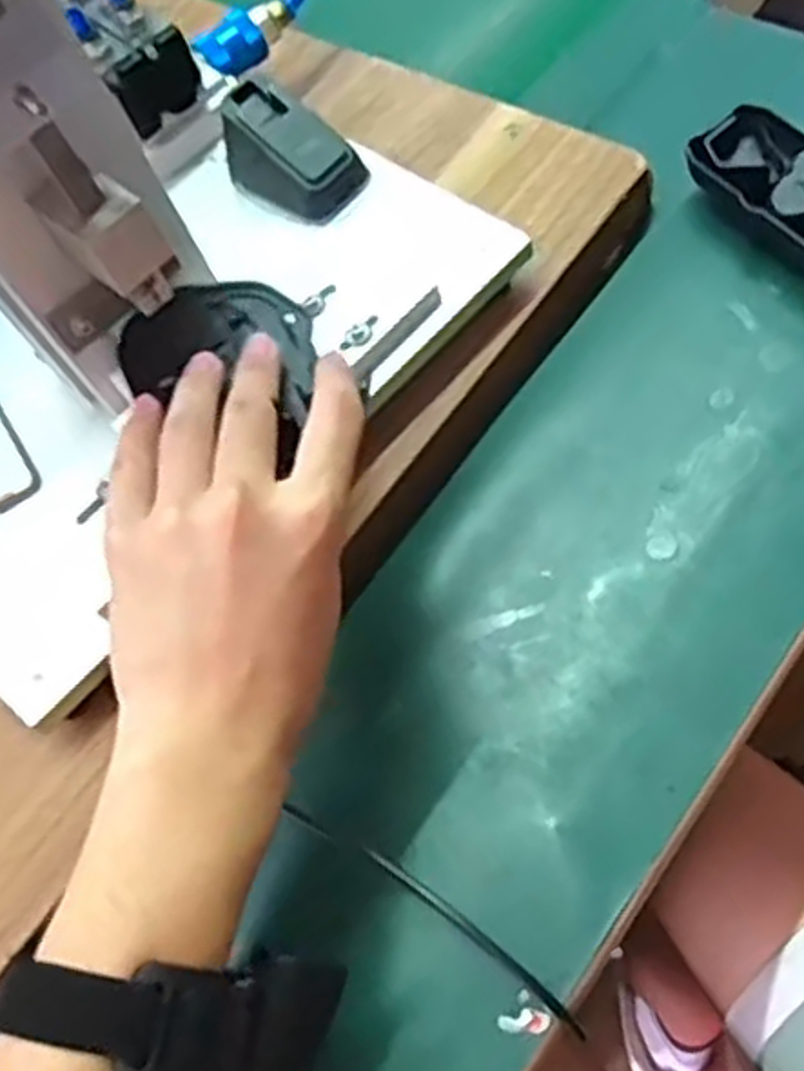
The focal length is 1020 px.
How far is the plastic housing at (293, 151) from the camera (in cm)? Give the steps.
Edge pixels: (218, 107), (355, 198)
Real size: about 7.9 cm
Size in the image = sqrt((355 - 218)^2 + (198 - 107)^2) = 164 px
Depth = focal length * real size / size in the image = 1020 * 7.9 / 164 = 49.1 cm
